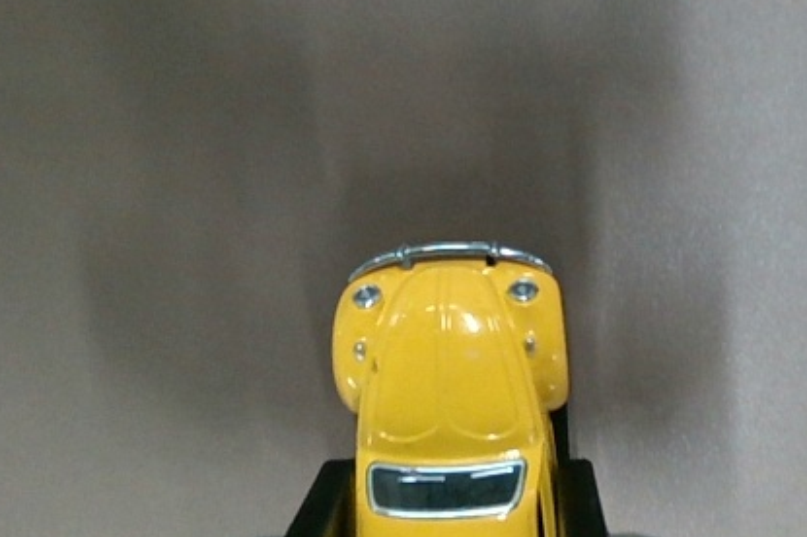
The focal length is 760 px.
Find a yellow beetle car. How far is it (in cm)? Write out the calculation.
Position in the image: (450, 355)
Opposite edges: (356, 464), (555, 464)
Span in pixels = 555 - 356 = 199 px
Actual span ≈ 3.6 cm
Distance from the camera = focal length × actual span / span in pixels = 760 × 3.6 / 199 = 13.7 cm
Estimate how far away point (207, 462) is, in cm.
17.3
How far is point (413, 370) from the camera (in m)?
0.14
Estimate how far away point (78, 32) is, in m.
0.16
